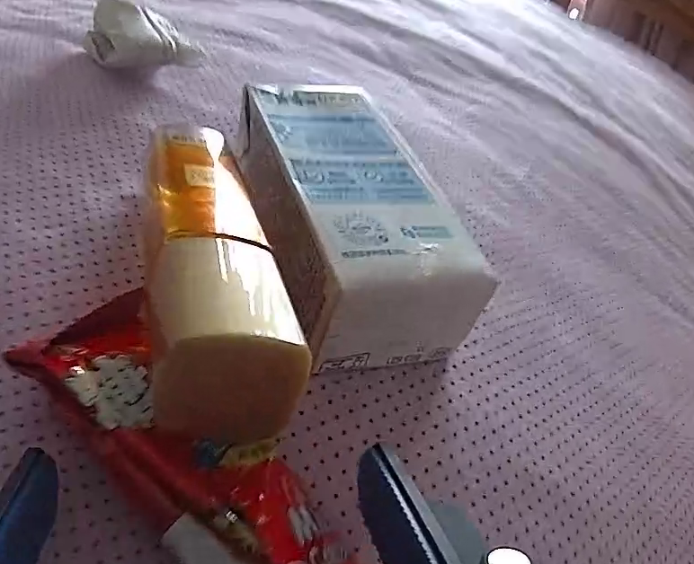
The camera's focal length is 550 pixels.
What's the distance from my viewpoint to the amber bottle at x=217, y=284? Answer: roughly 4.3 inches
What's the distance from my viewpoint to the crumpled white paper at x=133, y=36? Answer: roughly 9.2 inches
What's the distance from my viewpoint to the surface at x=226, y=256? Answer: roughly 4.6 inches
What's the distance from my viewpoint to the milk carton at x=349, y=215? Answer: roughly 6.0 inches
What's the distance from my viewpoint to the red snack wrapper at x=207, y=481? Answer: roughly 4.1 inches
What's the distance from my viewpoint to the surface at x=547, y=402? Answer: roughly 7.2 inches
